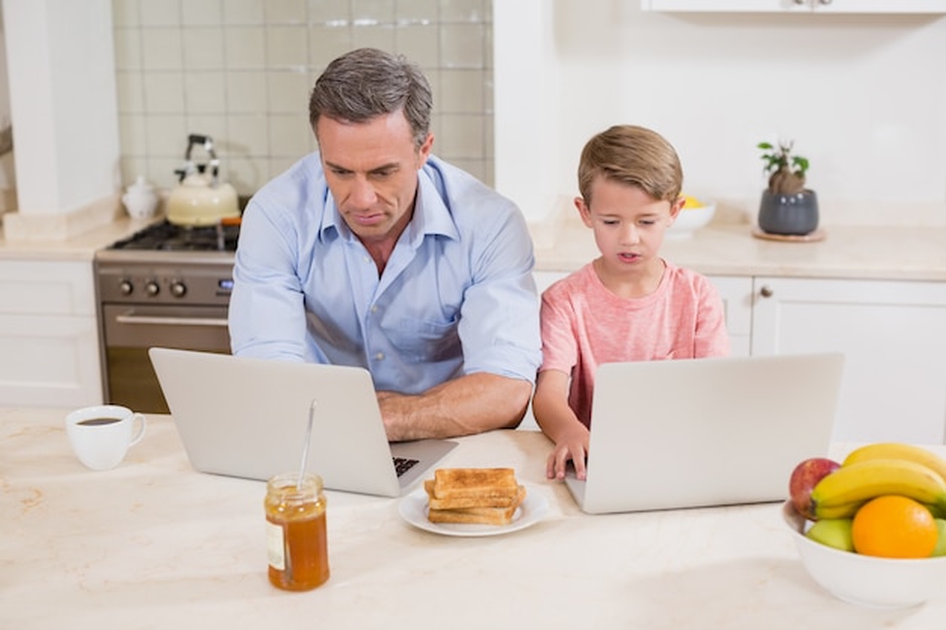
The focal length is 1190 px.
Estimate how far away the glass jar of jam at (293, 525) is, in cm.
145.0
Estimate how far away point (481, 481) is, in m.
1.63
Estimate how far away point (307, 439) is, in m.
1.51
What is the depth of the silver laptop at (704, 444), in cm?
162.1
